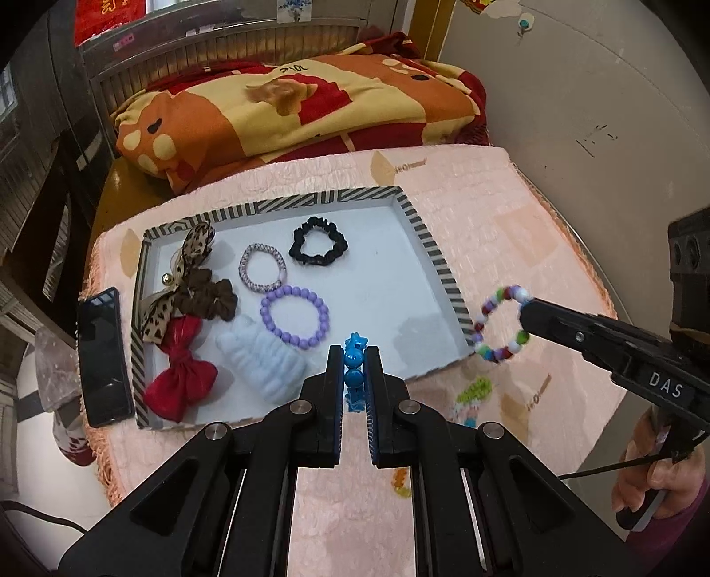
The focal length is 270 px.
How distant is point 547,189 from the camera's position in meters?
0.458

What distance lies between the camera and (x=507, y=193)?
0.428 meters

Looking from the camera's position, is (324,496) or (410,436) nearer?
(410,436)

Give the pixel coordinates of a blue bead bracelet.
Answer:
[354,369]

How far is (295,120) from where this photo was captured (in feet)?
1.042

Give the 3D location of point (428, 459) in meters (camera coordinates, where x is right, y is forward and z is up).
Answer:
(0.019, 0.055, -0.041)

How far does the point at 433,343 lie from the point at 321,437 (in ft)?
0.727

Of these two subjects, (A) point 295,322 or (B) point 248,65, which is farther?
(B) point 248,65

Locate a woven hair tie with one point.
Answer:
(263, 267)

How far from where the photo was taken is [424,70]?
1.369 ft

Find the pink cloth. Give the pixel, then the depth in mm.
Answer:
[510,213], 404 mm

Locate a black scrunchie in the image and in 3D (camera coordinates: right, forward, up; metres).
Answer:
(318, 242), at (-0.038, 0.313, 0.055)

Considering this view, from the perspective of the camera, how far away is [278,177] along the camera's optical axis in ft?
1.081

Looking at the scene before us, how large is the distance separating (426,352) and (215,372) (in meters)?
0.201

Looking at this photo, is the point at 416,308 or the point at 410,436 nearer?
the point at 410,436

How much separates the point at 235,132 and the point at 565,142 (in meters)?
0.603

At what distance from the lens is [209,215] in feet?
0.908

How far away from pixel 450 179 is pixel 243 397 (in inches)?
16.95

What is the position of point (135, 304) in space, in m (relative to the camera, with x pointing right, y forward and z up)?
(-0.218, 0.212, -0.014)

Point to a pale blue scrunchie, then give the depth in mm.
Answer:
(262,360), 205 mm

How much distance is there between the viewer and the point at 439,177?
407 millimetres

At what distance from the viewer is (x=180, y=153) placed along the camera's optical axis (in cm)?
25.9

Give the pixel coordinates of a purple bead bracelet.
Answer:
(295, 316)
